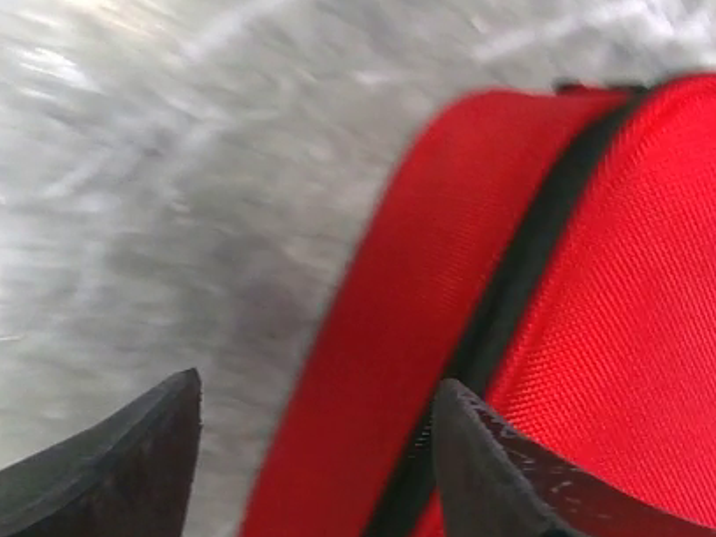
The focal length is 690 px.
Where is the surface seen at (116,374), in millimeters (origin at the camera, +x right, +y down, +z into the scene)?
(-81, 36, 228)

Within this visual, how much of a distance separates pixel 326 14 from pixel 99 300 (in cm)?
11.7

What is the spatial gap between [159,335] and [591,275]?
0.463ft

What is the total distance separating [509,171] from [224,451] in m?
0.14

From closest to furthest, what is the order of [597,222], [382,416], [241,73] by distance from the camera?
[597,222]
[382,416]
[241,73]

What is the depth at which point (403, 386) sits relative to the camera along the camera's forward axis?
7.60 inches

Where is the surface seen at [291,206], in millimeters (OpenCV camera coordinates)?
(-23, -21, 236)

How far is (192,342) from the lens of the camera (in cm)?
23.5

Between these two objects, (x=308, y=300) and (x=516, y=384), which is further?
(x=308, y=300)

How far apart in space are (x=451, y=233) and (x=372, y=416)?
5.8cm

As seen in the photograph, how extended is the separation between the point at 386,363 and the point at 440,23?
0.12 meters

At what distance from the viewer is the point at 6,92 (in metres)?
0.20

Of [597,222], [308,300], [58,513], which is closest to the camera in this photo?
[58,513]

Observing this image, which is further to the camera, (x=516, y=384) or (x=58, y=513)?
(x=516, y=384)

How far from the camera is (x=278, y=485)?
24.1cm

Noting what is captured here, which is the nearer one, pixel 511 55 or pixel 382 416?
pixel 382 416

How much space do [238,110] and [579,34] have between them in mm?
130

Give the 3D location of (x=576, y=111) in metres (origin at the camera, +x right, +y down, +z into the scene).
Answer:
(0.057, -0.041, 0.183)

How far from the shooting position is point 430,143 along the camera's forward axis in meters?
0.23

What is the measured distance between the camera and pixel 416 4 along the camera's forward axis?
234 mm

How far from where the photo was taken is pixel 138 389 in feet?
0.76

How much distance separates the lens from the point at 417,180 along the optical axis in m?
0.23

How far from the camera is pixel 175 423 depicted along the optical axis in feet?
0.41
